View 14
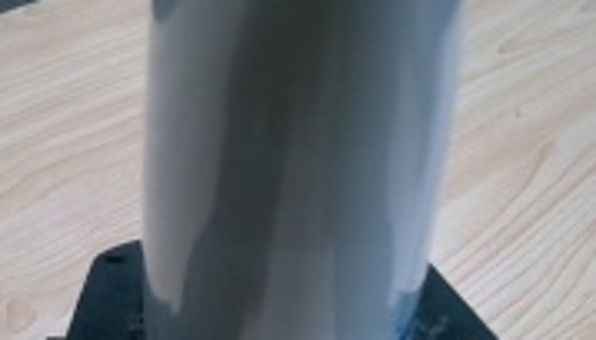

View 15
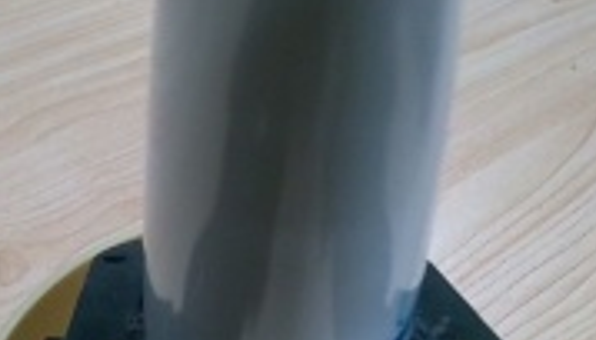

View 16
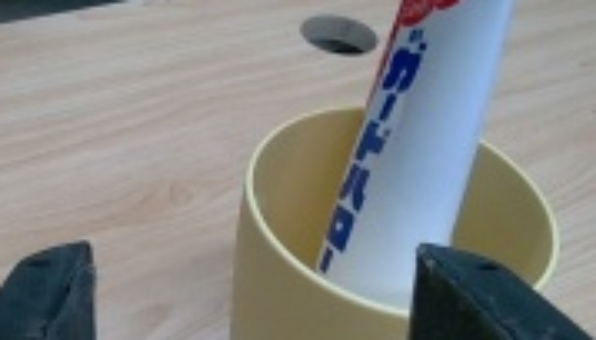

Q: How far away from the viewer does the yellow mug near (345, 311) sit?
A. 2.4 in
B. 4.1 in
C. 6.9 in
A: C. 6.9 in
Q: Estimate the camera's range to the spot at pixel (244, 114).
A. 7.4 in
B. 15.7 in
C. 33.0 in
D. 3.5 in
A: B. 15.7 in
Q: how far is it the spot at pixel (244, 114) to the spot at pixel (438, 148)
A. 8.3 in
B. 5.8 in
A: A. 8.3 in
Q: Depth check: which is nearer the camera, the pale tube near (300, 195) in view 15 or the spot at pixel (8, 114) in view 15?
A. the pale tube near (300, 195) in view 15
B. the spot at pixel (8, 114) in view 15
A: A. the pale tube near (300, 195) in view 15
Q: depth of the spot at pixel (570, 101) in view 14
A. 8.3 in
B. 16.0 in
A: B. 16.0 in
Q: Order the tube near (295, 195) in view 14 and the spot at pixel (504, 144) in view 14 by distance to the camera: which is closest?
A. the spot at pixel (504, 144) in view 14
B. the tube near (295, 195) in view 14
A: B. the tube near (295, 195) in view 14
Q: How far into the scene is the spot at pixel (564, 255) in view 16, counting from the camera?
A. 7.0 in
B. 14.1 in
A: B. 14.1 in
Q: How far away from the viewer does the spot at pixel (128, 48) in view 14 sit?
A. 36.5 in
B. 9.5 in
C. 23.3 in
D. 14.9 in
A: D. 14.9 in
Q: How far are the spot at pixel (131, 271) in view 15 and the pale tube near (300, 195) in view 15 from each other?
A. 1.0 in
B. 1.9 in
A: B. 1.9 in
